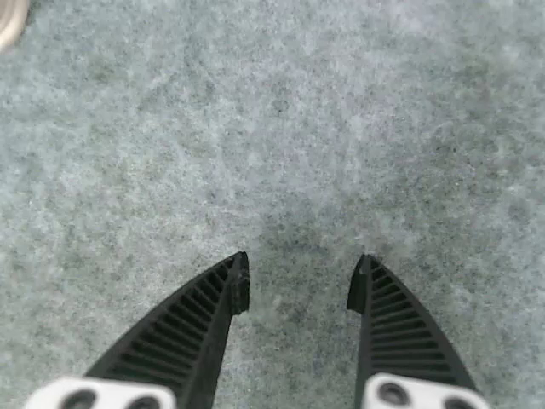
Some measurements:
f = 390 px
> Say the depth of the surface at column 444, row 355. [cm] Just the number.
8.5
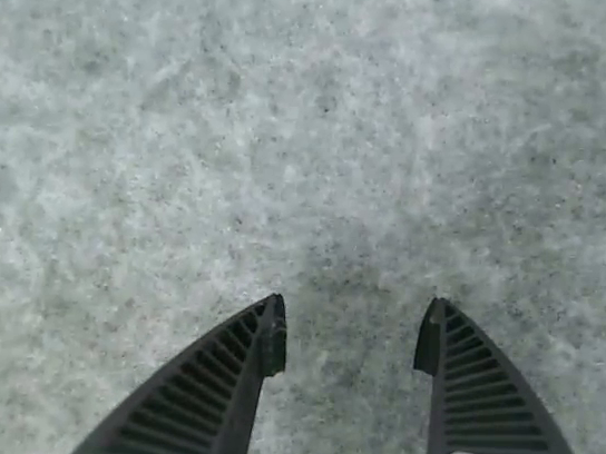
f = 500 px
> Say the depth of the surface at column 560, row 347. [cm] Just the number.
13.4
